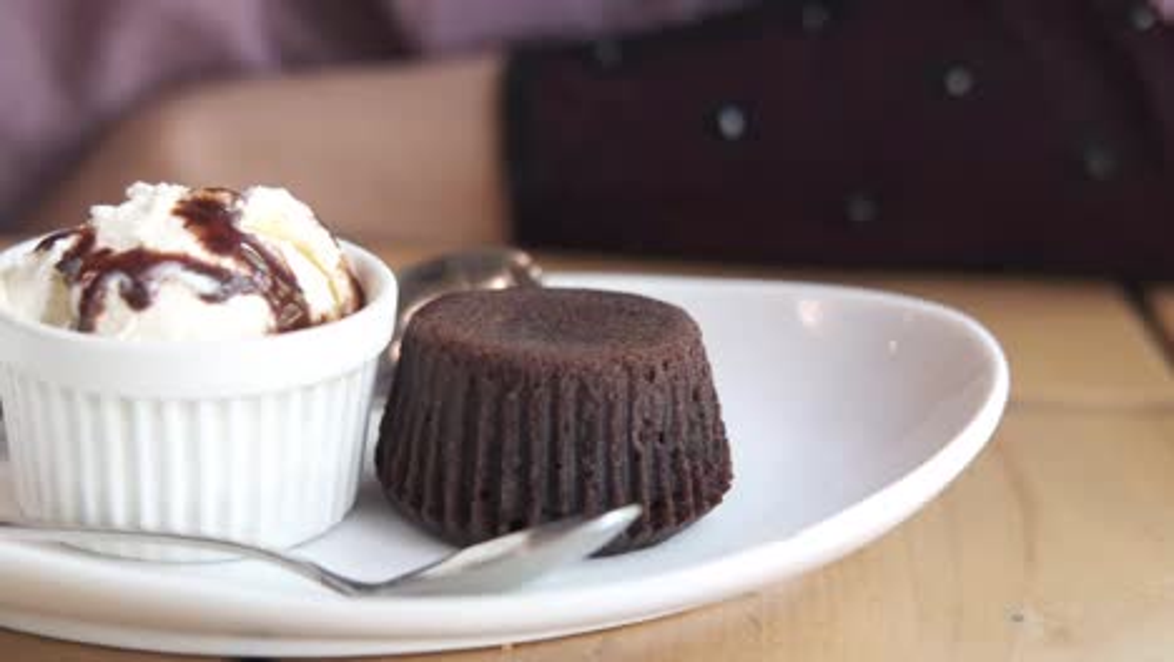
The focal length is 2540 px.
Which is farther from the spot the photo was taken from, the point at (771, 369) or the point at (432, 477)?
The point at (771, 369).

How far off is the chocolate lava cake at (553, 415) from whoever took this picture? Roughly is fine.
Approx. 53 cm.

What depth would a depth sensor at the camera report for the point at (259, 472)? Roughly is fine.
Approx. 53 cm.

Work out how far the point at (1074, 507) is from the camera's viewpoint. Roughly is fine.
Approx. 58 cm.

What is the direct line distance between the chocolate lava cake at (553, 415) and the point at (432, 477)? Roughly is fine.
Approx. 3 cm.

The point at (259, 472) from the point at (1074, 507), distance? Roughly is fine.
Approx. 19 cm.

